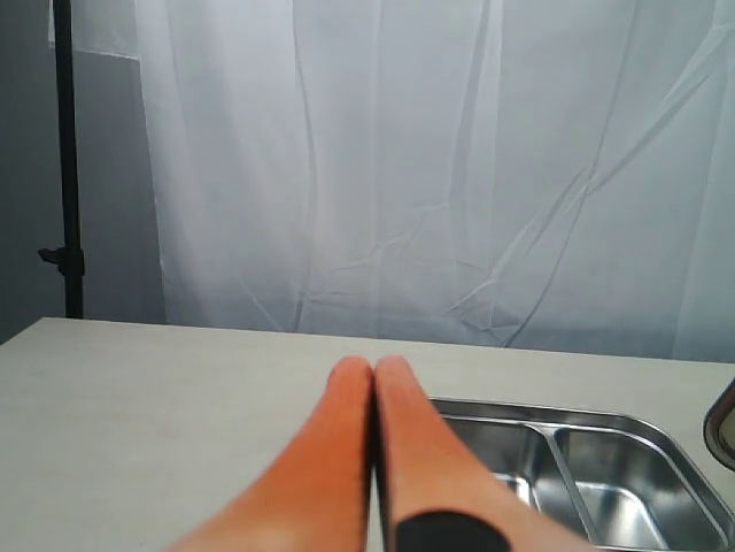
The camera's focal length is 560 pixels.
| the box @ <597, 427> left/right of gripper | right |
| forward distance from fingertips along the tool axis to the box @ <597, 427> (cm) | 27 |
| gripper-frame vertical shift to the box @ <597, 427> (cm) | 22 down |
